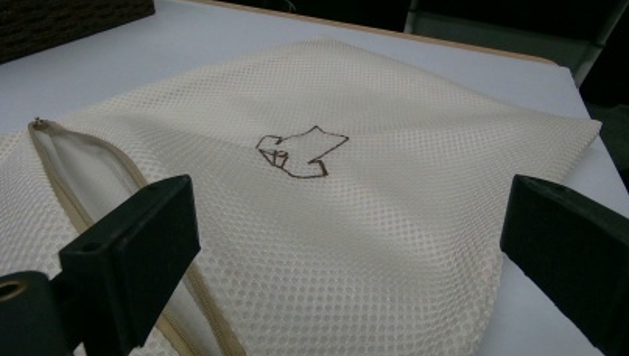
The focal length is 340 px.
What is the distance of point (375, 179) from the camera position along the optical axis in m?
0.217

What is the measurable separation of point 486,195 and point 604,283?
14.4cm

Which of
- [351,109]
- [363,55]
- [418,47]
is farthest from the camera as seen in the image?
[418,47]

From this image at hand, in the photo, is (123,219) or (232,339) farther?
(232,339)

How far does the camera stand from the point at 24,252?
0.137 meters

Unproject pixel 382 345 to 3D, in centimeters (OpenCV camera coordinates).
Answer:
(2.8, 6.8, 13.7)

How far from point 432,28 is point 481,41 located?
0.224 m

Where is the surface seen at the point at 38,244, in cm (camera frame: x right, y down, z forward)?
(-10.9, 2.6, 13.4)

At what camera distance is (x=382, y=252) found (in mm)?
174

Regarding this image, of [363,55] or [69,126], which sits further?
[363,55]

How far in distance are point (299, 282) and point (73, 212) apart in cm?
10.3

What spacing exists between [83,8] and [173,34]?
95 mm

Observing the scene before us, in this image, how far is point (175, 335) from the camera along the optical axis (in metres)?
0.113

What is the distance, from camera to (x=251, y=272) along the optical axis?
0.486 feet

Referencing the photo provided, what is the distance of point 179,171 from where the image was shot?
0.178 metres

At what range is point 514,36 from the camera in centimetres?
140.6

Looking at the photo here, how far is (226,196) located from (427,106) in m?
0.195

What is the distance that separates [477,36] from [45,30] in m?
1.573

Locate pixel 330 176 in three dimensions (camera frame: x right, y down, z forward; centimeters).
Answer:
(1.1, -0.1, 21.8)

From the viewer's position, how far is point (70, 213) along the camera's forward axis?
14.6cm

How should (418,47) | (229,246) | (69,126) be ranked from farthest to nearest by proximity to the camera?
(418,47) > (69,126) > (229,246)

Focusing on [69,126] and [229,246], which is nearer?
[229,246]

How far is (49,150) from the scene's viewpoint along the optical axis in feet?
0.672
